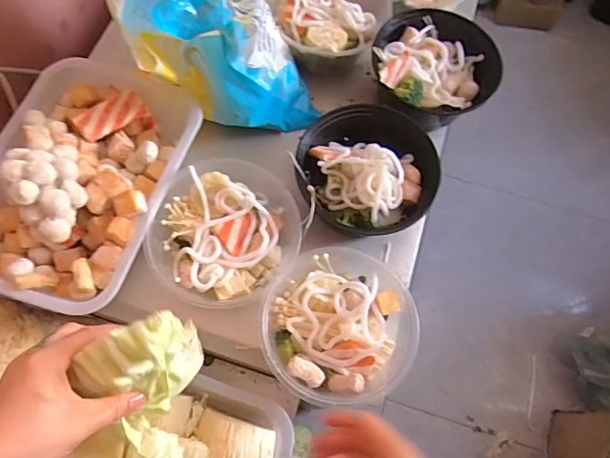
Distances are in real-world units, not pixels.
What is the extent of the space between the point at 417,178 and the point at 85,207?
37.8cm

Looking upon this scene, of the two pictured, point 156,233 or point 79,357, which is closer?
point 79,357

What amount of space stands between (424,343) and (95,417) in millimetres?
1259

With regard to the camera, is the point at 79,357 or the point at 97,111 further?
the point at 97,111

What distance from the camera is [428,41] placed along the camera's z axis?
63.8 cm

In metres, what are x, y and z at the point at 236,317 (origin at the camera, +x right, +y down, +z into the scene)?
(-0.080, 0.103, 0.521)

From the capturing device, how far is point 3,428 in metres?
0.303

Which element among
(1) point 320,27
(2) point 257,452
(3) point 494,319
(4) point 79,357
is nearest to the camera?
(4) point 79,357

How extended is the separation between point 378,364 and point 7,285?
0.391 meters

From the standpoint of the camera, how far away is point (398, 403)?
1355 mm

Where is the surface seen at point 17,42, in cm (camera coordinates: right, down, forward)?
(-40.3, -26.1, 63.0)

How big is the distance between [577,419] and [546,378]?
15.8cm

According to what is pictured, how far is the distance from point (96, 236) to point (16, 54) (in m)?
0.339

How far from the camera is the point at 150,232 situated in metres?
0.482

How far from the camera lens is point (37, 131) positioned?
0.514 meters

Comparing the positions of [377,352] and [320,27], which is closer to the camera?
[377,352]

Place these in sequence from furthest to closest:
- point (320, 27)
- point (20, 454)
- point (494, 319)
point (494, 319) → point (320, 27) → point (20, 454)

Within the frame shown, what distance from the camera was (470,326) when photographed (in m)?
1.471

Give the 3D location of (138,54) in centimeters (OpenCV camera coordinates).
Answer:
(-16.6, -17.4, 45.1)

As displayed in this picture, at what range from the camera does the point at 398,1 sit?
2.176 ft

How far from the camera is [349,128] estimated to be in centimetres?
58.5

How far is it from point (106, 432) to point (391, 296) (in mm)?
320

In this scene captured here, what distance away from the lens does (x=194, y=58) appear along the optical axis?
0.542 meters
